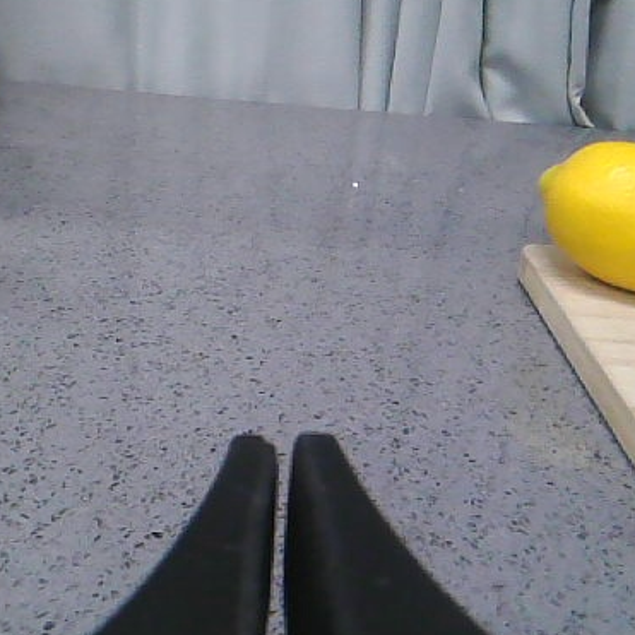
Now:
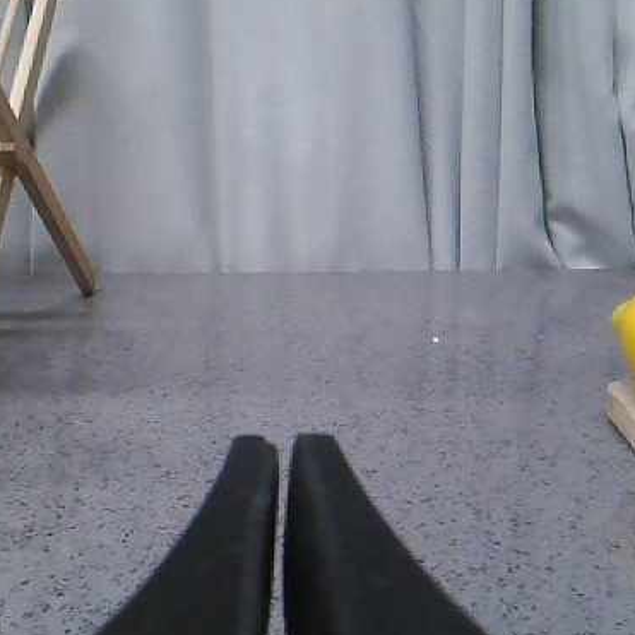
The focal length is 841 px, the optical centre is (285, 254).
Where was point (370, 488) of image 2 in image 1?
[273, 338]
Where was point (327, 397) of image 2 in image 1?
[238, 239]
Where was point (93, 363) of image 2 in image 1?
out of view
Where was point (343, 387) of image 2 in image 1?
[255, 229]
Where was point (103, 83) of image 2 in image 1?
out of view
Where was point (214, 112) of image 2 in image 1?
out of view
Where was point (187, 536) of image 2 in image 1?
on the gripper
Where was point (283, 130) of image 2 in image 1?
out of view
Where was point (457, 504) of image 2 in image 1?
[360, 360]
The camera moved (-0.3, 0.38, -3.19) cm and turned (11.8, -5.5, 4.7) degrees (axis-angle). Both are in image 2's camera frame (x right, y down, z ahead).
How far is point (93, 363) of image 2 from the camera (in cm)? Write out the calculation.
Match in image 1: out of view, so can't triangulate
Depth: about 55.1 cm
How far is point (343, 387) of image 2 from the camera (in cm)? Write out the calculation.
Match in image 1: (255, 229)
Lens distortion: small
Corrected for the turn = (255, 229) rotated by (-11.8, 5.5, -4.7) degrees = (341, 403)
Parallax in y = 403 - 387 = 16 px
Pixels from centre = 403 - 254 = 149 px
Depth = (focal length * move down - pixels from centre * move ahead) / parallax = (841 * 0.38 - 149 * (-3.19)) / 16 = (319.58 - (-475.31)) / 16 = 794.89 / 16 = 49.7 cm
